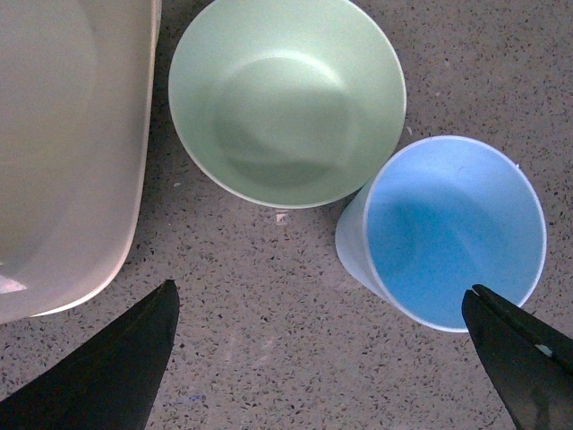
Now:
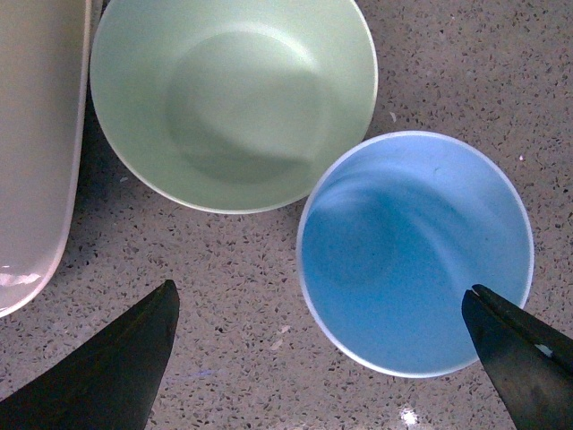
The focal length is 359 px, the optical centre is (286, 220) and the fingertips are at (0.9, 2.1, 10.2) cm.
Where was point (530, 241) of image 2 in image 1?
[543, 230]
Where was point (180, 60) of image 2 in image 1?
[228, 80]
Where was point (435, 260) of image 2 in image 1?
[456, 249]
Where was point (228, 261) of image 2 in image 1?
[272, 256]
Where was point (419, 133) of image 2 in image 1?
[448, 137]
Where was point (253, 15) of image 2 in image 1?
[292, 44]
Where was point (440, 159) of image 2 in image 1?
[465, 158]
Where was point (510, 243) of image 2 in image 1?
[526, 231]
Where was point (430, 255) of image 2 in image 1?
[450, 246]
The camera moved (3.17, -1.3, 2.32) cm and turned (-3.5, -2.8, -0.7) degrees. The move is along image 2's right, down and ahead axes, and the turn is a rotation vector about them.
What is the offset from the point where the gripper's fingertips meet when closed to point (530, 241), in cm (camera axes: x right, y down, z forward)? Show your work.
In image 1: (543, 230)
Lens distortion: small
Corrected for the turn = (543, 230) rotated by (3.5, 2.8, 0.7) degrees = (570, 211)
Parallax in x = 570 - 530 = 40 px
Pixels from centre = 570 - 286 = 284 px
Depth = (focal length · move right - pixels from centre · move ahead) / parallax = (359 · 3.17 - 284 · 2.32) / 40 = (1138.03 - 658.88) / 40 = 479.15 / 40 = 12.0 cm
Right of the camera = (x - centre x) · depth / focal length = (530 - 286) · 12.0 / 359 = 8.2 cm
Down from the camera = (y - centre y) · depth / focal length = (241 - 220) · 12.0 / 359 = 0.7 cm
Offset = (right, down, depth) - fingertips = (8.2, 0.7, 12.0) - (0.9, 2.1, 10.2) = (7.3, -1.4, 1.8) cm
Between the fingers? no
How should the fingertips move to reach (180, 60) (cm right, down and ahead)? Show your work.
In image 1: (228, 80)
Lens distortion: small
Corrected for the turn = (228, 80) rotated by (3.5, 2.8, 0.7) degrees = (246, 55)
Parallax in x = 246 - 180 = 66 px
Pixels from centre = 246 - 286 = -40 px
Depth = (focal length · move right - pixels from centre · move ahead) / parallax = (359 · 3.17 - (-40) · 2.32) / 66 = (1138.03 - (-92.8)) / 66 = 1230.83 / 66 = 18.6 cm
Right of the camera = (x - centre x) · depth / focal length = (180 - 286) · 18.6 / 359 = -5.5 cm
Down from the camera = (y - centre y) · depth / focal length = (60 - 220) · 18.6 / 359 = -8.3 cm
Offset = (right, down, depth) - fingertips = (-5.5, -8.3, 18.6) - (0.9, 2.1, 10.2) = (-6.4, -10.4, 8.4) cm
Between the fingers? no
